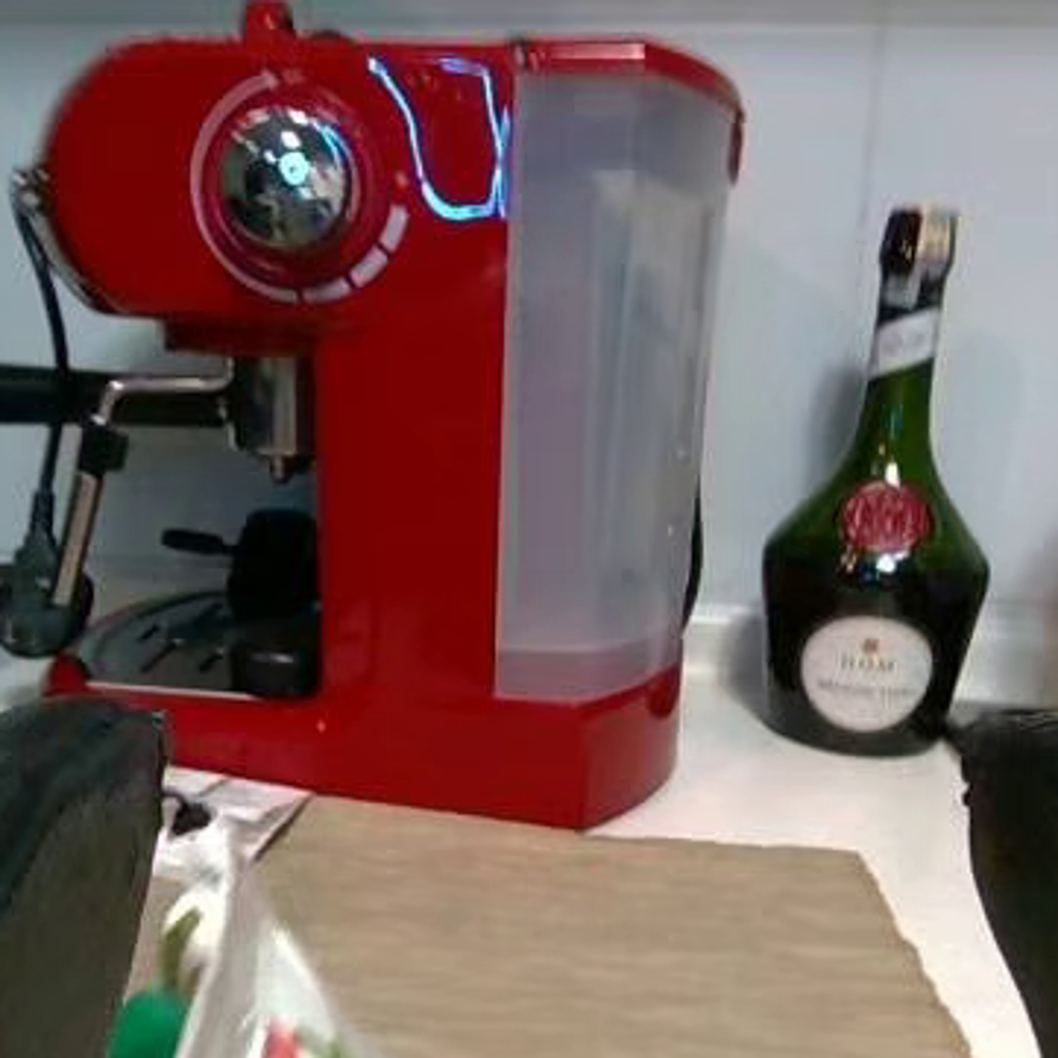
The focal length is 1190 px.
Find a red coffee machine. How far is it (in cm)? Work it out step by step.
Pixel: (438, 256)
Opposite edges: (290, 781), (371, 44)
Apparent size = √((371 - 290)² + (781 - 44)²) = 741 px
True size ≈ 26.1 cm
Depth = focal length × true size / apparent size = 1190 × 26.1 / 741 = 41.9 cm
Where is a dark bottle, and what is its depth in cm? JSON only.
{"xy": [874, 572], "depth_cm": 51.5}
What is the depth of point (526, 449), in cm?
41.7
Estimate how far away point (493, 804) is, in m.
0.45
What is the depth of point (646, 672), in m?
0.46
